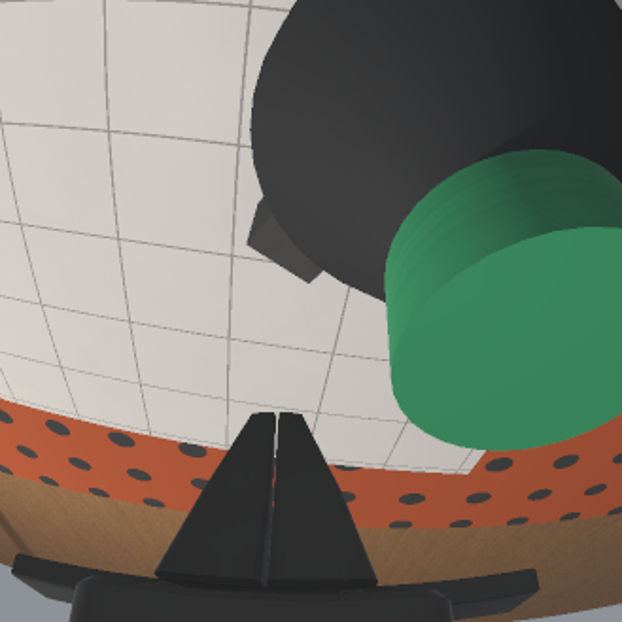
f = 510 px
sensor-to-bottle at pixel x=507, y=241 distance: 0.035m.
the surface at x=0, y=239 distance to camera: 0.226m.
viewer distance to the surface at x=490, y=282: 0.037m.
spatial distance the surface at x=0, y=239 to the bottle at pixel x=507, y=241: 0.261m.
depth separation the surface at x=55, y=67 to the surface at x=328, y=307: 0.076m.
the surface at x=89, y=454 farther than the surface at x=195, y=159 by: 0.180m.
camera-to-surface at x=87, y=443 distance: 0.359m.
